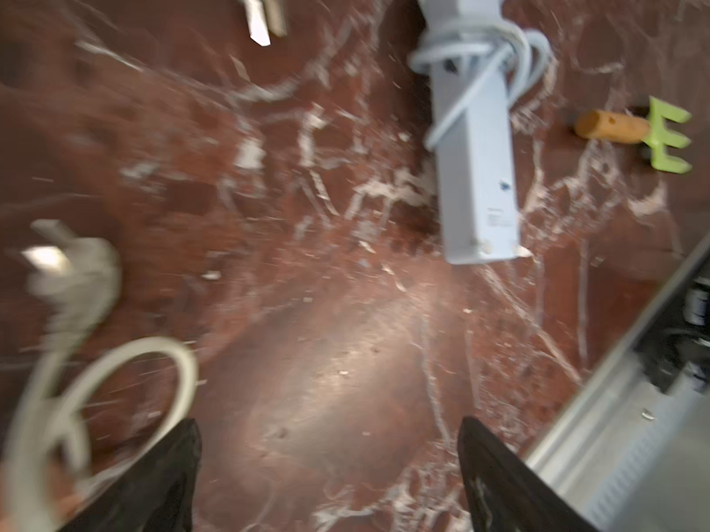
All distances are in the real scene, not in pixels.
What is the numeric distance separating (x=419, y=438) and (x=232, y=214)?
21.8cm

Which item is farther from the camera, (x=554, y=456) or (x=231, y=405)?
(x=554, y=456)

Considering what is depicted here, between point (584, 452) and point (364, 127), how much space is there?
36.7 centimetres

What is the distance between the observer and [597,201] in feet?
1.066

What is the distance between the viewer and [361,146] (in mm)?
224

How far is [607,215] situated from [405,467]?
1.011ft

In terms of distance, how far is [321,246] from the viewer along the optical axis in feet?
0.699

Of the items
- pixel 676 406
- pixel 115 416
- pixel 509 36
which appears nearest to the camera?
pixel 115 416

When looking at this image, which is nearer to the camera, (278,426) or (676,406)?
(278,426)

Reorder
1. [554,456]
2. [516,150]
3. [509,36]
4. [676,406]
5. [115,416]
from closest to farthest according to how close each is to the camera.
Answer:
[115,416], [509,36], [516,150], [554,456], [676,406]

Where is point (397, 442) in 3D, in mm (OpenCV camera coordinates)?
(32, 131, 241)

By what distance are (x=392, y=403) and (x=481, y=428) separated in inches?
6.48

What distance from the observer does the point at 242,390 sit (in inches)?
7.63

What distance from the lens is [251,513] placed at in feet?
0.649

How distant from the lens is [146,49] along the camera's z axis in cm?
16.8

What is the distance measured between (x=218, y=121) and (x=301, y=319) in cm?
13.5

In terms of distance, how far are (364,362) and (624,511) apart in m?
0.354

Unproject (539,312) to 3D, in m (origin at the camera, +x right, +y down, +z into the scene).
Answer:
(0.171, 0.041, 0.297)

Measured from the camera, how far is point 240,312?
0.630 feet

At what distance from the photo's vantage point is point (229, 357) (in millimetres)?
190

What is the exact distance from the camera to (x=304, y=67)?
0.673 feet

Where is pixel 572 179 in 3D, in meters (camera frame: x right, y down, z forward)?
(0.209, -0.079, 0.311)

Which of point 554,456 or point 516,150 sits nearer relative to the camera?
point 516,150
